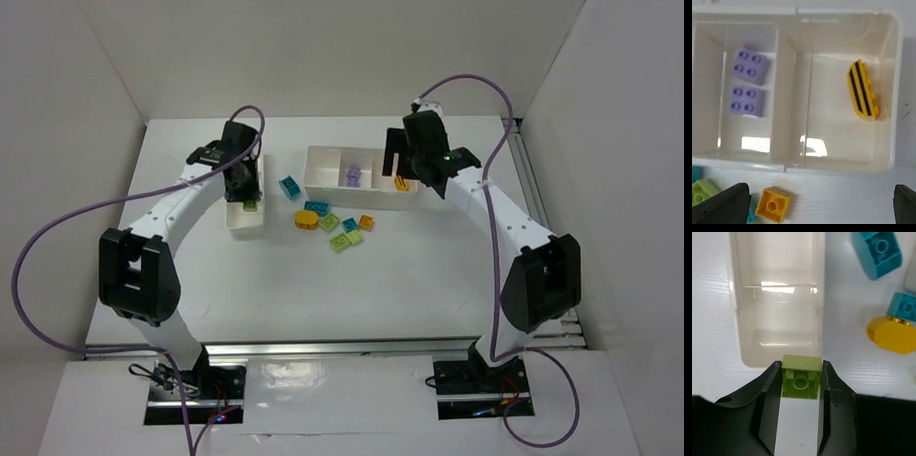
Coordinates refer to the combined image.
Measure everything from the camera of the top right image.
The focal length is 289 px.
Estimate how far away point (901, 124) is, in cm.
32.6
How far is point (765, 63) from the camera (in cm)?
33.5
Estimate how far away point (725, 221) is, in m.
0.117
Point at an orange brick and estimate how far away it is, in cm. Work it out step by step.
Position in the image: (772, 204)
Edge pixels: (760, 199), (789, 209)
Size in the image = √((789 − 760)² + (209 − 199)²) = 31 px
Physical size ≈ 3.5 cm
Distance = focal length × physical size ÷ size in the image = 289 × 3.5 ÷ 31 = 32.6 cm
